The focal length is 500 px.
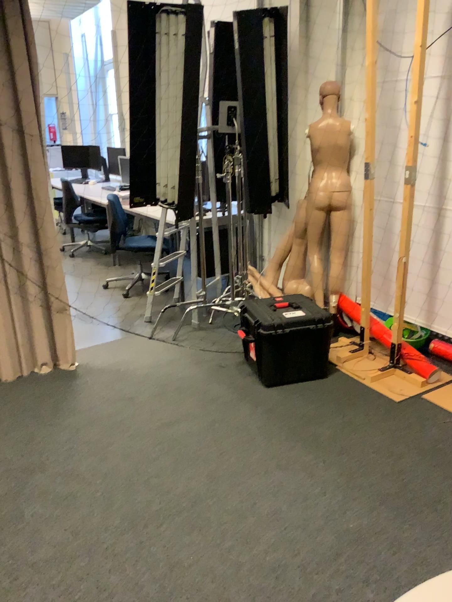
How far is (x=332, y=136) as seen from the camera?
11.1 ft

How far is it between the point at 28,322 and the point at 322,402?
188 centimetres

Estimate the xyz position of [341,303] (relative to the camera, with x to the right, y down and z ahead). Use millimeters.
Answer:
(828, 64, 3561)

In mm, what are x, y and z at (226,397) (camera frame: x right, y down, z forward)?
(6, 600, 2910)

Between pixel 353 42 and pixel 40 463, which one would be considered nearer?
pixel 40 463

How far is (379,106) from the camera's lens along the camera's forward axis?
129 inches

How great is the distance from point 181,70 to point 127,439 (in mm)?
2289

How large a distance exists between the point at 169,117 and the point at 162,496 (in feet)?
8.00

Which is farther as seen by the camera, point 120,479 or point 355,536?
point 120,479

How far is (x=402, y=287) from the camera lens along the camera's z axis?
302 centimetres

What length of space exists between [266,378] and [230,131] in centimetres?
203

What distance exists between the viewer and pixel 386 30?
10.3 feet

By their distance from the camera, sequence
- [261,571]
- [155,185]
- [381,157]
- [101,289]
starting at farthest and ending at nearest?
1. [101,289]
2. [155,185]
3. [381,157]
4. [261,571]

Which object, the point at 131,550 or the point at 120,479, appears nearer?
the point at 131,550

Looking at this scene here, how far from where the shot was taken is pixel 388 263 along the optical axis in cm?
328

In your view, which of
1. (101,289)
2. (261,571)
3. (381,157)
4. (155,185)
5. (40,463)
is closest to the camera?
(261,571)

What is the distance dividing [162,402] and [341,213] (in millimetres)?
1758

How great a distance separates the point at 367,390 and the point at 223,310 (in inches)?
62.0

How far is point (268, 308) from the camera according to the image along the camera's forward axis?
123 inches

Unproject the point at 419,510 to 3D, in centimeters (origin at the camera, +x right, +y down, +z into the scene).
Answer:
(78, 87, 201)

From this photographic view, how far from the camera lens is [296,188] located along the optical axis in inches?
162

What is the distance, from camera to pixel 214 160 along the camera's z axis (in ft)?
13.2

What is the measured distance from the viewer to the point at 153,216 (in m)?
3.76
